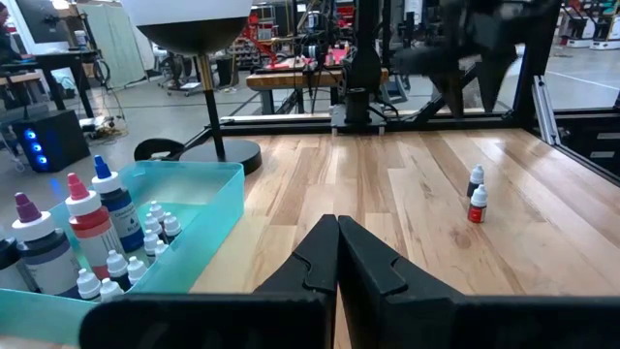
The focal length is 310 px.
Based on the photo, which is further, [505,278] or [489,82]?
[489,82]

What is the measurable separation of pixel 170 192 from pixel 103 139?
351.7 centimetres

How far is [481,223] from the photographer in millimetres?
389

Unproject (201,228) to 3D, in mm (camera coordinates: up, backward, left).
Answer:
(-57, -351, 125)

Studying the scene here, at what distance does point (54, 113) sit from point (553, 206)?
3.72 metres

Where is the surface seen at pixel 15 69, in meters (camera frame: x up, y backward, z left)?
(0.954, -2.745, 2.625)

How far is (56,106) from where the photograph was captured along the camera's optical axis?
10.449 ft

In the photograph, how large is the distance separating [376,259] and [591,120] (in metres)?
0.87

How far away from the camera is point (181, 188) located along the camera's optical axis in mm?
484

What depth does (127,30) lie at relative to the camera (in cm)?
455.1

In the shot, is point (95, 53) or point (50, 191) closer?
point (50, 191)

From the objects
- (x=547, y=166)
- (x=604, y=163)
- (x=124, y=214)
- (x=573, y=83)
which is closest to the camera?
(x=124, y=214)

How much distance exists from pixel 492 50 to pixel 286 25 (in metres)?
4.20

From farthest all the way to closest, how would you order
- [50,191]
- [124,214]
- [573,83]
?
[573,83] → [50,191] → [124,214]

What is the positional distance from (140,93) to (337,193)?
17.862 feet

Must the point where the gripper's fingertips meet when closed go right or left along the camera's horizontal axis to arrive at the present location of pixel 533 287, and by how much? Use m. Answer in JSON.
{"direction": "right", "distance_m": 0.199}

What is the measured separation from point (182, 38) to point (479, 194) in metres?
0.45

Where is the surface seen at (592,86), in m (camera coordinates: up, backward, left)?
(0.966, -3.307, -2.985)

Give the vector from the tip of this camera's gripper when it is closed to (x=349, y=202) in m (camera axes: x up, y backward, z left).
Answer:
(-0.017, -0.350, -0.044)

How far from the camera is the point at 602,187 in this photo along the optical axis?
453 mm

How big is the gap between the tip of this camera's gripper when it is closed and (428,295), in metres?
0.05

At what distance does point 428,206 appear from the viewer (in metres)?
0.43

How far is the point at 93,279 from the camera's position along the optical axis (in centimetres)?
29.0

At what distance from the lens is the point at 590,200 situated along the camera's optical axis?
42.5cm

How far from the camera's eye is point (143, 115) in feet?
12.94

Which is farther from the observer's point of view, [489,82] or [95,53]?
[95,53]

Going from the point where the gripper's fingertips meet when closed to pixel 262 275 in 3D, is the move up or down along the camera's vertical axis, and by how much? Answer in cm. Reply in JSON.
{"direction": "down", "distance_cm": 8.5}
